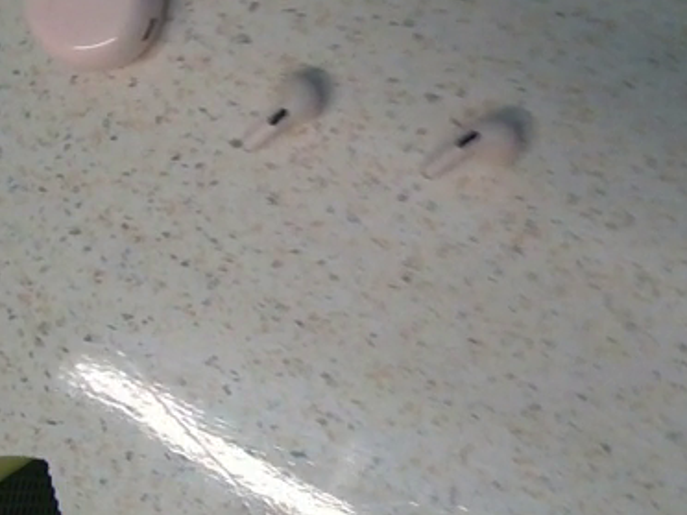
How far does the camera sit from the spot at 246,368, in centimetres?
25.9 centimetres
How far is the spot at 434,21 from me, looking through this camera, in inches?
9.3 inches
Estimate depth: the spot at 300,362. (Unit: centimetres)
25.4 centimetres
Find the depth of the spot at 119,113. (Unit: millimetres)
267 millimetres
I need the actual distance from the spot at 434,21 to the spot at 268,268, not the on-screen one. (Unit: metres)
0.102 metres
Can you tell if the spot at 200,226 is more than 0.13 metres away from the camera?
yes
